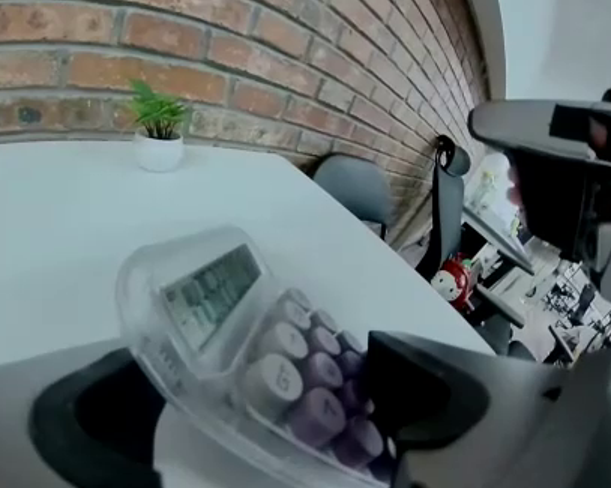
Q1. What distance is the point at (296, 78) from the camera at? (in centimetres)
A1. 35.1 centimetres

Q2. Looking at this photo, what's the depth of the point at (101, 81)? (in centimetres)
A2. 17.0 centimetres

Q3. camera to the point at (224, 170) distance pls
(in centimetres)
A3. 29.2 centimetres

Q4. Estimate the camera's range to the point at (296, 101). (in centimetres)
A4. 38.6 centimetres

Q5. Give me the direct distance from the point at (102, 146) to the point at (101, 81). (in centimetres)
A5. 8.6 centimetres

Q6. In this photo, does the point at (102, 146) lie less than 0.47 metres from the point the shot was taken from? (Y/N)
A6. Y

